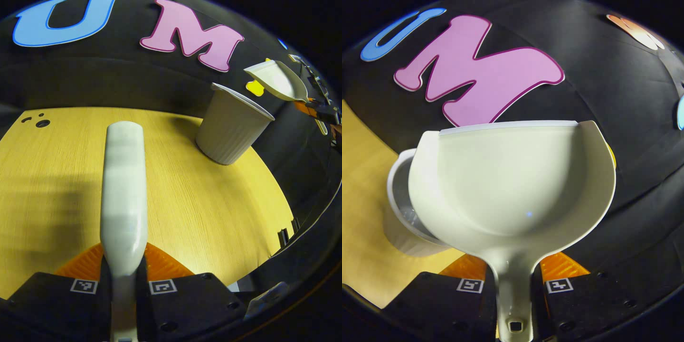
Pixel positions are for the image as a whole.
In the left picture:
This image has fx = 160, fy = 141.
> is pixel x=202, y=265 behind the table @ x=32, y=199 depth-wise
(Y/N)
Y
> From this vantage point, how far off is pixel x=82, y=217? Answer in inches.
Roughly 8.7 in from the viewpoint.
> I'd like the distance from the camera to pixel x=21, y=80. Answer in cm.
It's 21.2 cm away.
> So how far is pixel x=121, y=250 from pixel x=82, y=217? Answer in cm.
Looks like 18.0 cm.
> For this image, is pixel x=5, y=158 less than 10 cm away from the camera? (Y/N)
N
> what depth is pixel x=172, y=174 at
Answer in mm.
It's about 380 mm away.
